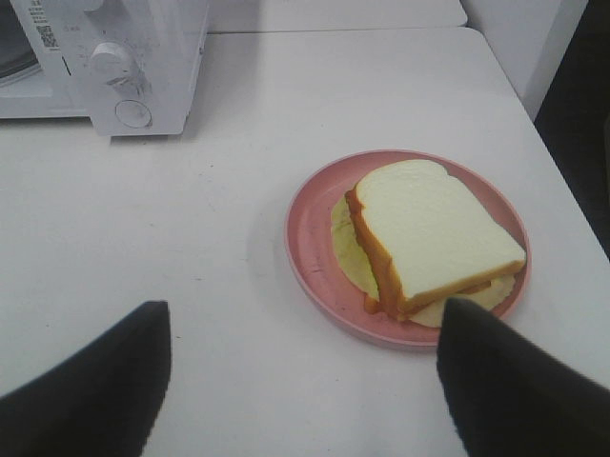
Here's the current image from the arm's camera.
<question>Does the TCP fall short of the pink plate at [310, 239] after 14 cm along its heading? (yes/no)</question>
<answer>yes</answer>
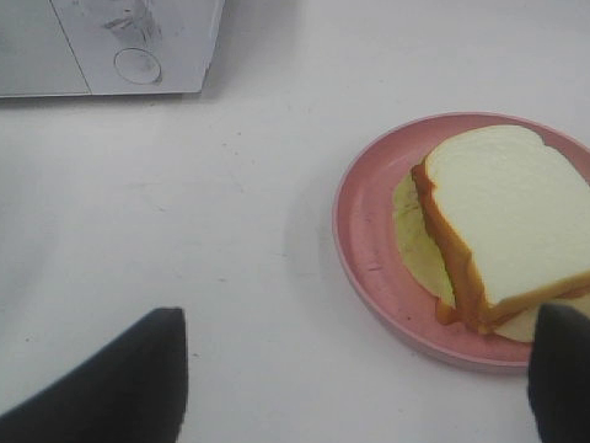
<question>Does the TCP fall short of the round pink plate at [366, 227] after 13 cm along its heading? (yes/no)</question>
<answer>yes</answer>
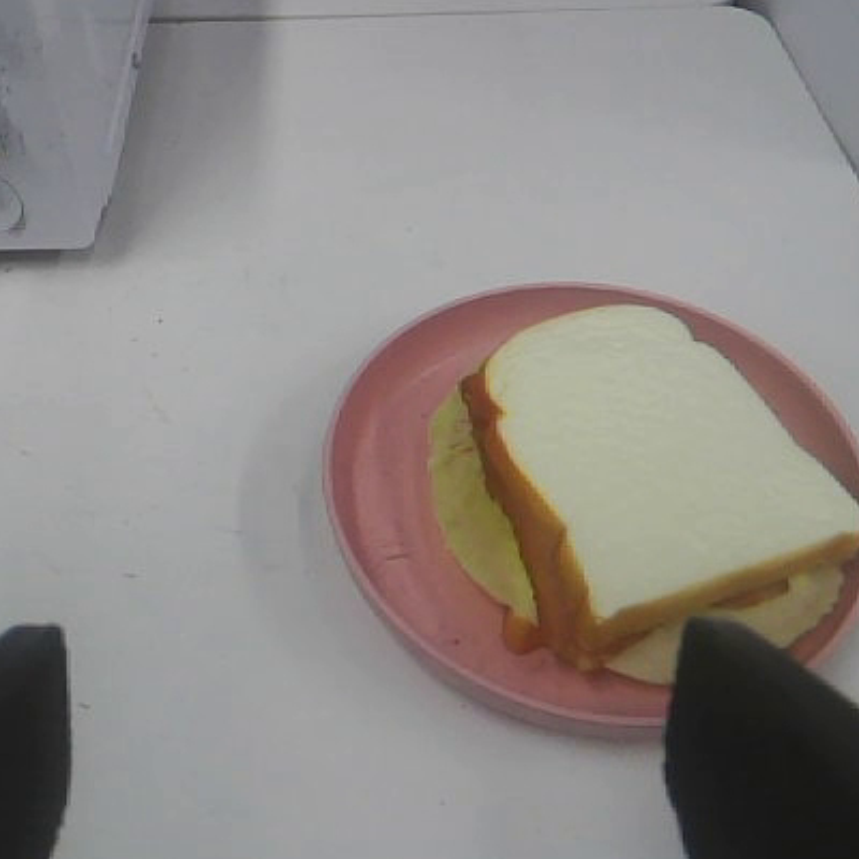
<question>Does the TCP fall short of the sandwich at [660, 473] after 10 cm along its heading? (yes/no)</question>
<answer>yes</answer>
